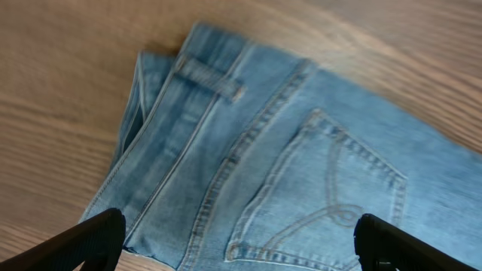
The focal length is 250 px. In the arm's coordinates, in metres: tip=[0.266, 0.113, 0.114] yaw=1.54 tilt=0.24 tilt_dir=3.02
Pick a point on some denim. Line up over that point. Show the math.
Denim: pixel (266, 151)
Spot straight below the gripper: (237, 150)
Offset right in the image ≈ 0.023 m
Offset up in the image ≈ -0.001 m
Image right, in the arm's axes = (cos(yaw), sin(yaw)) = (cos(1.54), sin(1.54)) = (0.031, 1.000)
Image up, in the arm's axes = (-sin(yaw), cos(yaw)) = (-1.000, 0.031)
Move = offset right × image right + offset up × image up = 0.023 × (0.031, 1.000) + (-0.001) × (-1.000, 0.031) = (0.002, 0.023) m
Goal = tip + move = (0.266, 0.113) + (0.002, 0.023) = (0.268, 0.136) m
Length of the move = √(0.002² + 0.023²) = 0.023 m
Lined up already (within 0.02 m)? 0.023 ≥ 0.02, so no
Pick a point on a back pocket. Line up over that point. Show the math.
Back pocket: pixel (332, 181)
Spot straight below the gripper: (237, 150)
Offset right in the image ≈ 0.081 m
Offset up in the image ≈ -0.029 m
Image right, in the arm's axes = (cos(yaw), sin(yaw)) = (cos(1.54), sin(1.54)) = (0.031, 1.000)
Image up, in the arm's axes = (-sin(yaw), cos(yaw)) = (-1.000, 0.031)
Move = offset right × image right + offset up × image up = 0.081 × (0.031, 1.000) + (-0.029) × (-1.000, 0.031) = (0.032, 0.080) m
Goal = tip + move = (0.266, 0.113) + (0.032, 0.080) = (0.298, 0.193) m
Length of the move = √(0.032² + 0.080²) = 0.086 m
Lined up already (within 0.02 m)? 0.086 ≥ 0.02, so no
